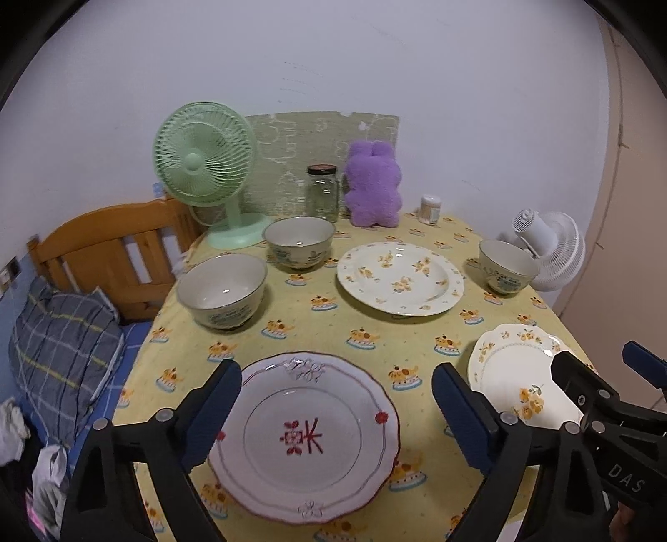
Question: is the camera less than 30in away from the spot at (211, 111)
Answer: yes

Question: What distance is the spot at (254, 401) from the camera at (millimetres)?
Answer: around 238mm

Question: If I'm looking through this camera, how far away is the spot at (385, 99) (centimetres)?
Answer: around 50.8cm

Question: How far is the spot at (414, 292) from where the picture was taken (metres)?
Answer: around 0.400m

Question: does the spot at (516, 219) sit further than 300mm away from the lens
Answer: yes

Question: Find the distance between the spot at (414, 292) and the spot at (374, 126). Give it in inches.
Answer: around 17.7in

